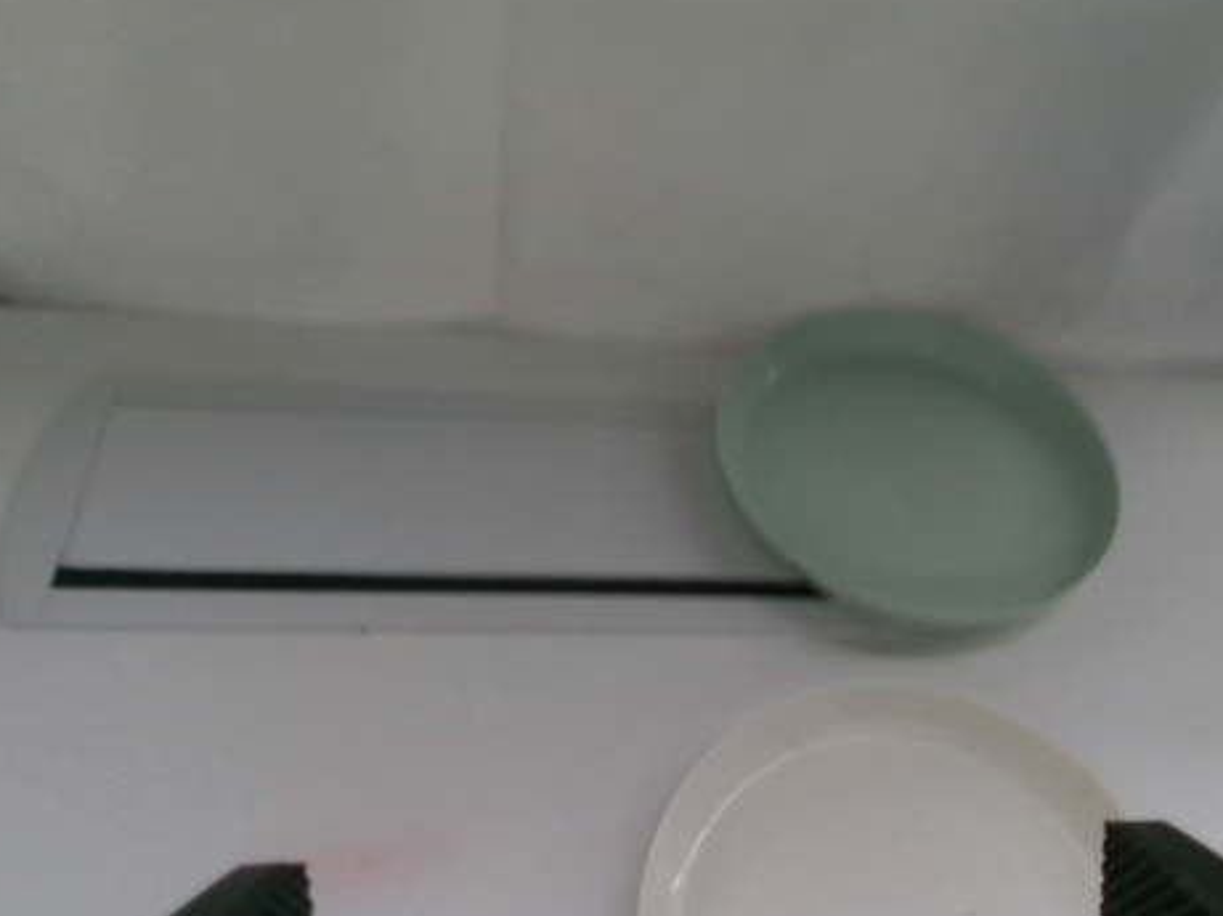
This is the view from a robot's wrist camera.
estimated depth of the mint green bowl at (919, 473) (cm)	56.7
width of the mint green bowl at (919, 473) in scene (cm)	18.4
